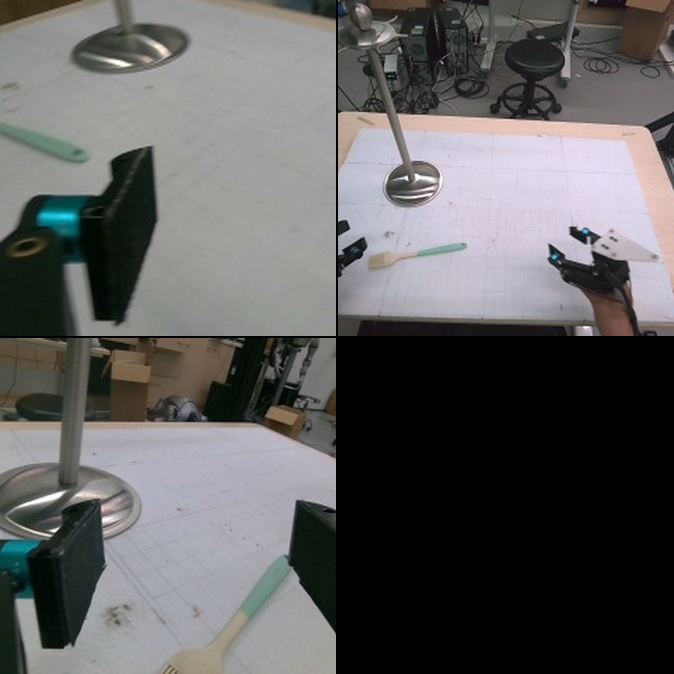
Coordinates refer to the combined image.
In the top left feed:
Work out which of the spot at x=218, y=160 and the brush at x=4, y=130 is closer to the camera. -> The spot at x=218, y=160 is in front.
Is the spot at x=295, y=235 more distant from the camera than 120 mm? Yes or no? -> Yes.
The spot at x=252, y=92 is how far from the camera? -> I'd say 349 mm.
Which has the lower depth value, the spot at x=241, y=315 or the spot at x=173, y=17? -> It's the spot at x=241, y=315.
